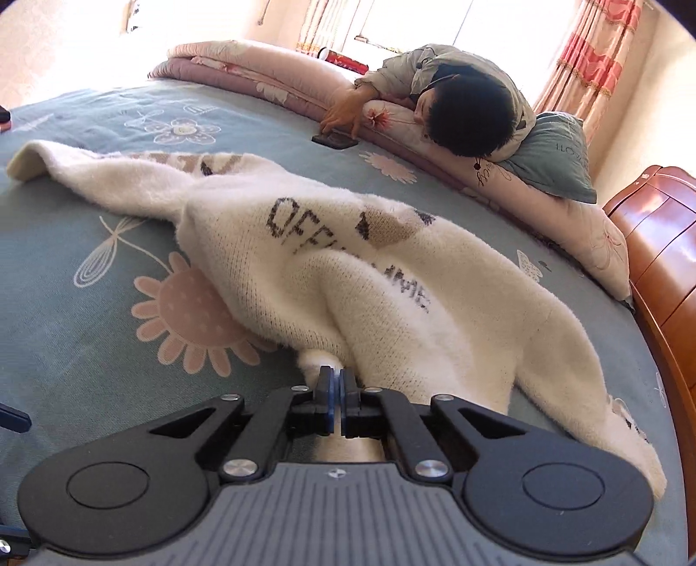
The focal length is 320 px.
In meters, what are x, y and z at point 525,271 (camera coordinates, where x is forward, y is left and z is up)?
(0.559, -0.367, 0.055)

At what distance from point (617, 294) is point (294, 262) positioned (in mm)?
977

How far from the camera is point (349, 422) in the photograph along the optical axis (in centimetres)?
9.5

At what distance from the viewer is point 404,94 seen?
31.80 inches

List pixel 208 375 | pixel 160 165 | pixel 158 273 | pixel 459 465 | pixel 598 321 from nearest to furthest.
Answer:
pixel 459 465, pixel 208 375, pixel 158 273, pixel 160 165, pixel 598 321

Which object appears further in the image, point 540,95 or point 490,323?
point 540,95

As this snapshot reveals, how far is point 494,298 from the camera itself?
0.29 metres

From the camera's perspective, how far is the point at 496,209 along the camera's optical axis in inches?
31.45

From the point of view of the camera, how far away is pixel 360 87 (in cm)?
81.8

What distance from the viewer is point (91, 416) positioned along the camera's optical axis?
0.524ft

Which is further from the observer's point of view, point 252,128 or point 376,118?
point 376,118

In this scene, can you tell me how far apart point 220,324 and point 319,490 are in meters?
0.23

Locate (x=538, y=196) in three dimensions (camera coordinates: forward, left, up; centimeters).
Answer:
(72.2, -53.8, 27.9)

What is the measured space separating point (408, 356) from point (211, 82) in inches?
48.03

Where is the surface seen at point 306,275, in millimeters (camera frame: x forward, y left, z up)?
(241, 25, 18)

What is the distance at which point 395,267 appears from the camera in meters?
0.28

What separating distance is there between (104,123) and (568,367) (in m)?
0.90

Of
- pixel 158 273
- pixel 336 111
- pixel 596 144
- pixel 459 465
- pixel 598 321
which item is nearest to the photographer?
pixel 459 465

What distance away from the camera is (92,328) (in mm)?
206

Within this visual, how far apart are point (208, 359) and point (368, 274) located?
0.454 feet

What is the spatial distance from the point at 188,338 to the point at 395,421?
20.8 cm

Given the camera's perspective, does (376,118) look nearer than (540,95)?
Yes

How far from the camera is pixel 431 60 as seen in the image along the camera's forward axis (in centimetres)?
61.7
